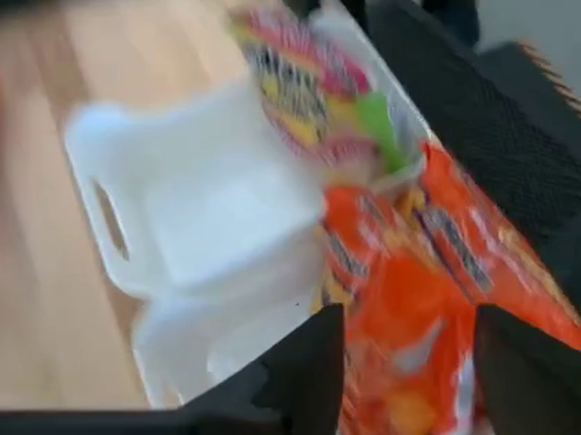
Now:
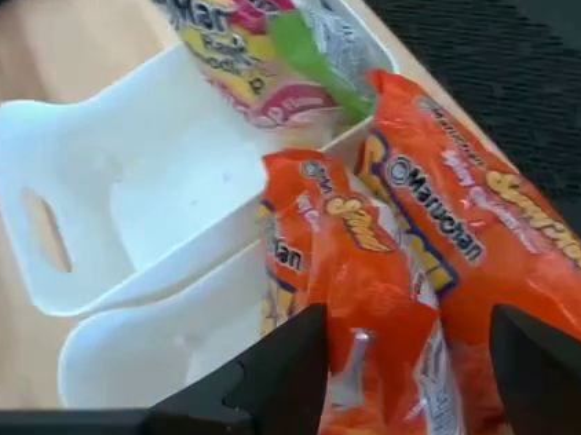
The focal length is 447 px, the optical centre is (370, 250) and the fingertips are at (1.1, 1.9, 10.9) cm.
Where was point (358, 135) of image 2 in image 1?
[403, 185]
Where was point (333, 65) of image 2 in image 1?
[392, 132]
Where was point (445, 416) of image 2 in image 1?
[468, 392]
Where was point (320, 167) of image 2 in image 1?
[370, 202]
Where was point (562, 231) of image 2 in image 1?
[548, 278]
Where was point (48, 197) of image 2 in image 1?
[107, 187]
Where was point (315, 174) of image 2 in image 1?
[369, 208]
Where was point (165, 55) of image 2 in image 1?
[227, 89]
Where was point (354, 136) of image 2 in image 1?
[400, 185]
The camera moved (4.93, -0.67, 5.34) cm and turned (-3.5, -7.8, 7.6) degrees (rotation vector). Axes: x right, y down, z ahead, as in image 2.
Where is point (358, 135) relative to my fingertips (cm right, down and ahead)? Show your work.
Same point in image 1: (403, 185)
Lens distortion: small
Without the rotation = (403, 185) rotated by (3.5, 7.8, -7.6) degrees = (455, 147)
Disparity in x = 455 − 358 = 97 px
Pixels from centre = 455 − 370 = 85 px
Depth = (focal length × move right − pixels from centre × move ahead) ÷ disparity = (447 × 4.93 − 85 × 5.34) ÷ 97 = (2203.71 − 453.9) ÷ 97 = 1749.81 ÷ 97 = 18.0 cm
Right of the camera = (x − centre x) × depth ÷ focal length = (358 − 370) × 18.0 ÷ 447 = -0.5 cm
Down from the camera = (y − centre y) × depth ÷ focal length = (135 − 250) × 18.0 ÷ 447 = -4.6 cm
Offset = (right, down, depth) − fingertips = (-0.5, -4.6, 18.0) − (1.1, 1.9, 10.9) = (-1.6, -6.5, 7.1) cm
Between the fingers? no
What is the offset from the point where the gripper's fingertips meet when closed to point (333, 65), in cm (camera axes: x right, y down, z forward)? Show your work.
Same point in image 1: (392, 132)
Lens distortion: small
Without the rotation = (392, 132) rotated by (3.5, 7.8, -7.6) degrees = (436, 94)
Disparity in x = 436 − 333 = 103 px
Pixels from centre = 436 − 370 = 66 px
Depth = (focal length × move right − pixels from centre × move ahead) ÷ disparity = (447 × 4.93 − 66 × 5.34) ÷ 103 = (2203.71 − 352.44) ÷ 103 = 1851.27 ÷ 103 = 18.0 cm
Right of the camera = (x − centre x) × depth ÷ focal length = (333 − 370) × 18.0 ÷ 447 = -1.5 cm
Down from the camera = (y − centre y) × depth ÷ focal length = (65 − 250) × 18.0 ÷ 447 = -7.4 cm
Offset = (right, down, depth) − fingertips = (-1.5, -7.4, 18.0) − (1.1, 1.9, 10.9) = (-2.6, -9.3, 7.1) cm
Between the fingers? no
